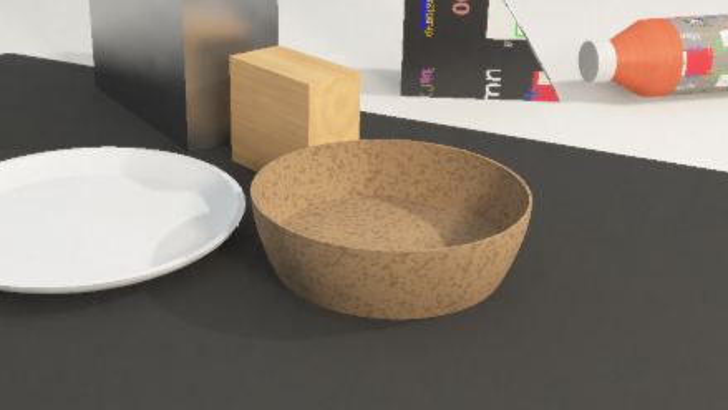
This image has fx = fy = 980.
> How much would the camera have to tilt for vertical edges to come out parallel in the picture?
24 deg
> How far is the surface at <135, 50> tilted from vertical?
0 deg
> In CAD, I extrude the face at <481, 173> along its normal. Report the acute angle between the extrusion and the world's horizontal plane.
9 deg
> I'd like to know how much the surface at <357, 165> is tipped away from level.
78 deg
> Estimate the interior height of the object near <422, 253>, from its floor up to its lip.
2.9 cm
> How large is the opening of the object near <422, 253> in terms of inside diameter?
12.8 cm
